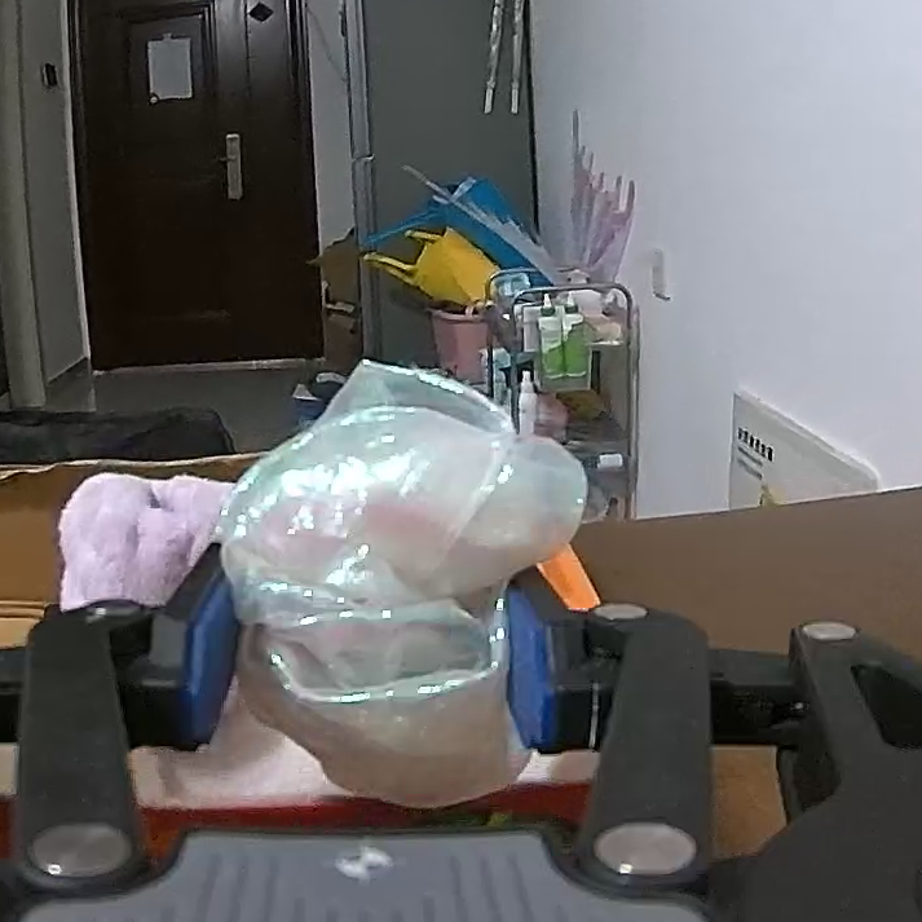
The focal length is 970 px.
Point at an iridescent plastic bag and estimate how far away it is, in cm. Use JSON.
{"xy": [375, 542], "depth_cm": 12.5}
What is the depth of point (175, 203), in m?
4.708
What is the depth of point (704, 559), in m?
0.417
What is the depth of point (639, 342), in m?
1.904
